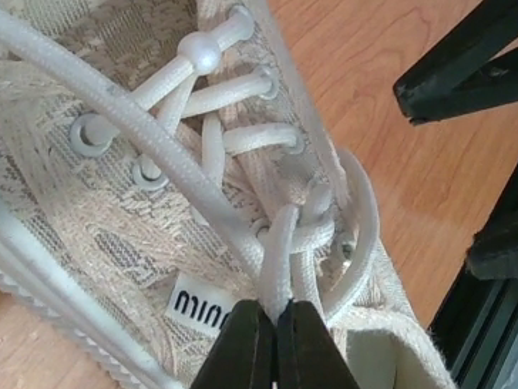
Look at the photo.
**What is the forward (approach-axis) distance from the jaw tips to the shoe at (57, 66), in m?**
Approximately 0.016 m.

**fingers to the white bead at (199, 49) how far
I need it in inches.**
Approximately 2.4 in.

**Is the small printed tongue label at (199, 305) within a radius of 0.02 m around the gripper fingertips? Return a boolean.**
False

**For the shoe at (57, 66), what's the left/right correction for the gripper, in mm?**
37 mm left.

